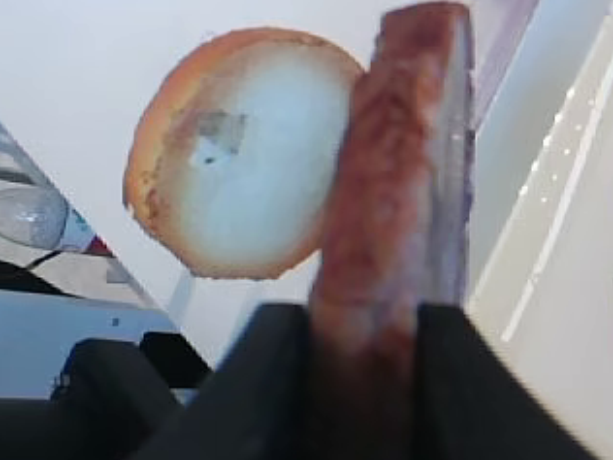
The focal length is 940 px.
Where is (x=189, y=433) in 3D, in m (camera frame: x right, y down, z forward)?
(-0.011, 0.018, 0.088)

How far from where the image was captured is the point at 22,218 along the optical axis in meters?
1.152

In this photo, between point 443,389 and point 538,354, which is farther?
point 538,354

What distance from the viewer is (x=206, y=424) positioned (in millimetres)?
90

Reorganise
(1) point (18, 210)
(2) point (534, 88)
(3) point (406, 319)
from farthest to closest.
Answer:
(1) point (18, 210) > (2) point (534, 88) > (3) point (406, 319)

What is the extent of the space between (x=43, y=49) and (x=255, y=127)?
0.359 meters

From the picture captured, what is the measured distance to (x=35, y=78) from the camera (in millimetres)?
640

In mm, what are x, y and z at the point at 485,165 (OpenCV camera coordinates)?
(60, -21, 314)

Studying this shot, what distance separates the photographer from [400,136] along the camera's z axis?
0.116 meters

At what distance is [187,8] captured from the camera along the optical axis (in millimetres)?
513

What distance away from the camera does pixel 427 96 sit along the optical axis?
0.119m

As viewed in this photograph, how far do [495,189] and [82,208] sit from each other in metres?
0.312

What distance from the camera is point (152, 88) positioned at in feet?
1.733

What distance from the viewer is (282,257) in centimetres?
35.5

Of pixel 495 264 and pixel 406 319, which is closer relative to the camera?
pixel 406 319

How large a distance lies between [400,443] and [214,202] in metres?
0.225

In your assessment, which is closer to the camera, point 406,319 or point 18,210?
point 406,319

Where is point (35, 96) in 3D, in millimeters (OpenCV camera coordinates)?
(-179, -89, 635)

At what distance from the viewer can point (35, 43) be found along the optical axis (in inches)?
25.50

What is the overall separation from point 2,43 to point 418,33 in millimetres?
614

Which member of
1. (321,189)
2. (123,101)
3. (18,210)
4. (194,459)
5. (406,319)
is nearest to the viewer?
(194,459)

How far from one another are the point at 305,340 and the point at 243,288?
32.5 centimetres

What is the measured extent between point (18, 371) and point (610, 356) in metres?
0.874
